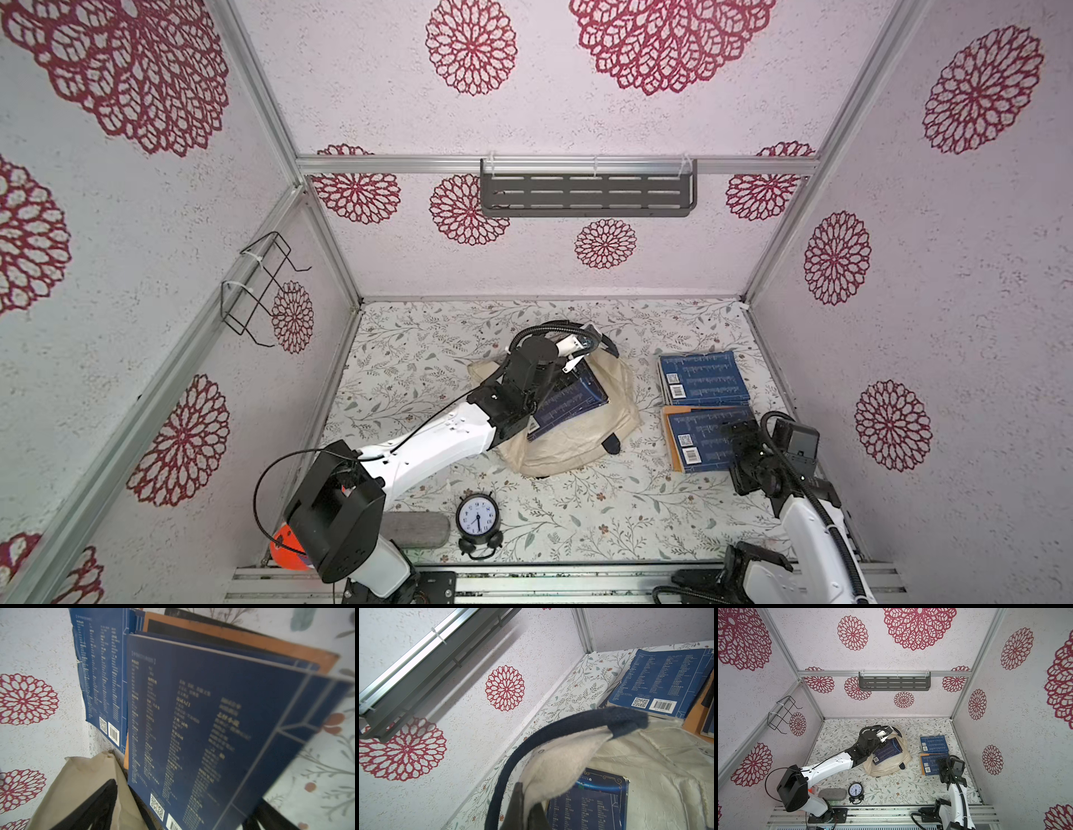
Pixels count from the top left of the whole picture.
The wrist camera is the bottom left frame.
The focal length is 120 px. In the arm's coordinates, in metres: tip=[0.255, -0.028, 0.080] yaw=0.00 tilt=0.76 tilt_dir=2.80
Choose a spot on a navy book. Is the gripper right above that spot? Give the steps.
Navy book: pixel (211, 733)
Going straight down, the gripper lands at: (185, 779)
Offset right in the picture ≈ 0.021 m
Offset up in the picture ≈ 0.045 m
Picture right, in the arm's axes = (cos(yaw), sin(yaw)) = (cos(0.00), sin(0.00)) = (1.000, 0.000)
Picture up, in the arm's axes = (-sin(yaw), cos(yaw)) = (0.000, 1.000)
Move = offset right · picture right + offset up · picture up = 0.021 · (1.000, 0.000) + 0.045 · (0.000, 1.000) = (0.021, 0.045) m
Goal = tip + move = (0.255, -0.028) + (0.021, 0.045) = (0.276, 0.017) m
Length of the move = √(0.021² + 0.045²) = 0.050 m
Lined up (within 0.02 m)? 0.050 ≥ 0.02, so no
